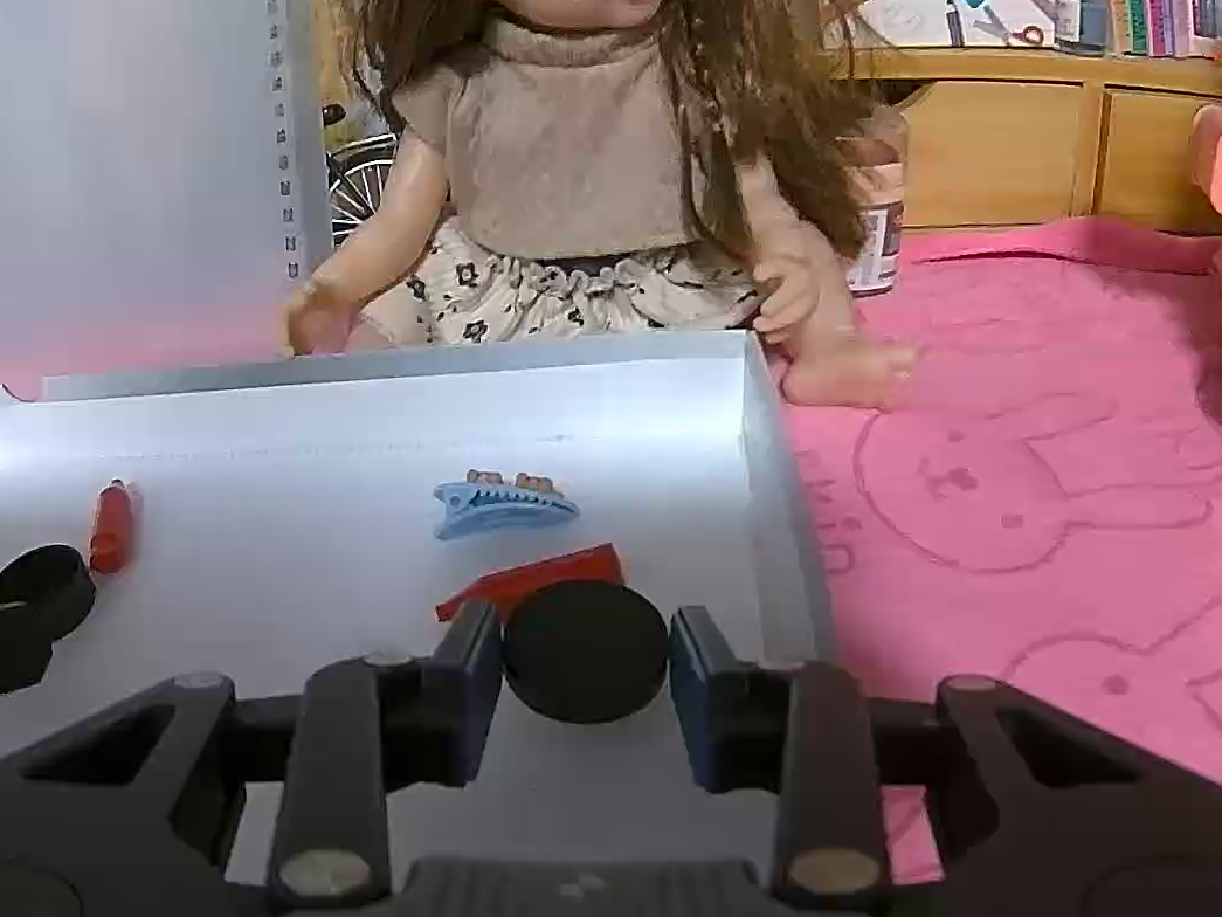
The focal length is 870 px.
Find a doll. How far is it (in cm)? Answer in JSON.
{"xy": [589, 8], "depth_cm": 24.9}
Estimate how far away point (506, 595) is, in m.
0.205
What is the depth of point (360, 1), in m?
0.278
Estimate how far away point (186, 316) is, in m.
0.315
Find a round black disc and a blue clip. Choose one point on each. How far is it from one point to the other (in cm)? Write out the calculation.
Round black disc: pixel (582, 647), depth ≈ 15.1 cm
Blue clip: pixel (478, 504), depth ≈ 22.9 cm
Offset in the image plane ≈ 3.3 cm
Depth offset = 22.9 − 15.1 = 7.8 cm
Straight-line distance = √(offset in the image plane² + depth offset²) = √(3.3² + 7.8²) = 8.5 cm
